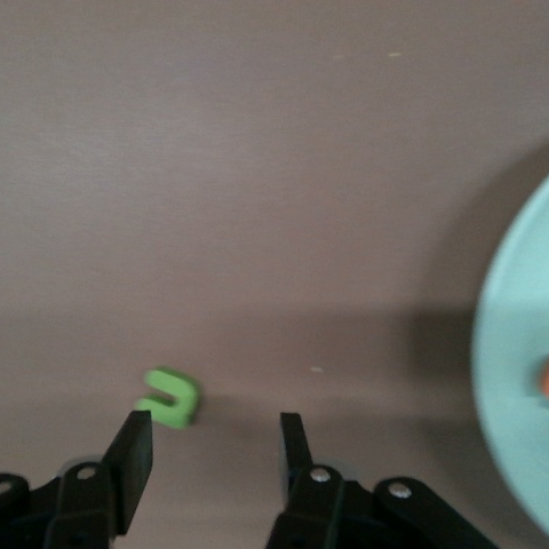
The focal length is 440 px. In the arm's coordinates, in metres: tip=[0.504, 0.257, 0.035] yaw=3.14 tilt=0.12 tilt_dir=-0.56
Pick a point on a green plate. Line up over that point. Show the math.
Green plate: at (544, 302)
Going straight down, the gripper lands at: (231, 400)
Offset right in the picture ≈ 0.133 m
Offset up in the picture ≈ 0.045 m
Picture right, in the arm's axes = (cos(yaw), sin(yaw)) = (cos(3.14), sin(3.14)) = (-1.000, 0.002)
Picture up, in the arm's axes = (-sin(yaw), cos(yaw)) = (-0.002, -1.000)
Move = offset right × picture right + offset up × picture up = 0.133 × (-1.000, 0.002) + 0.045 × (-0.002, -1.000) = (-0.133, -0.045) m
Goal = tip + move = (0.504, 0.257) + (-0.133, -0.045) = (0.371, 0.212) m
Length of the move = √((-0.133)² + (-0.045)²) = 0.140 m
Lined up already (within 0.02 m)? 0.140 ≥ 0.02, so no
